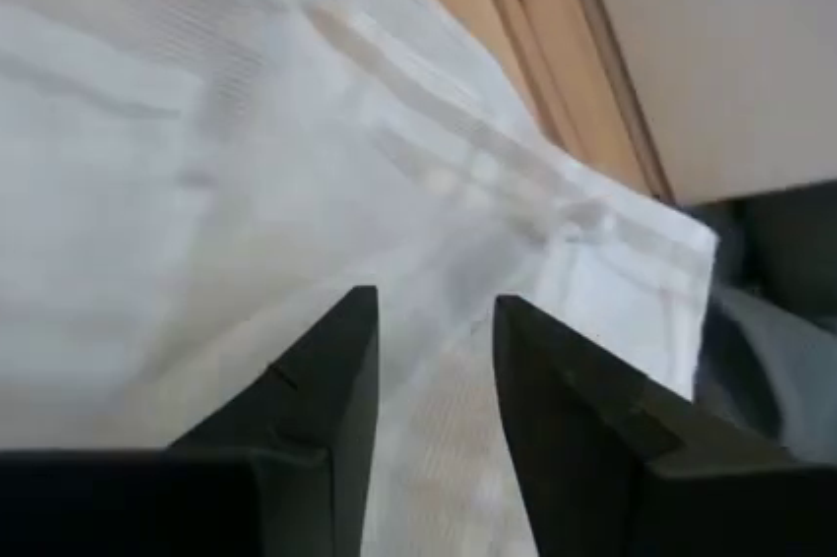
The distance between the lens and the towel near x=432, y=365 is 16.9 cm.
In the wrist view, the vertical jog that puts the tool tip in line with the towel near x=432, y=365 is 4.3 cm down.
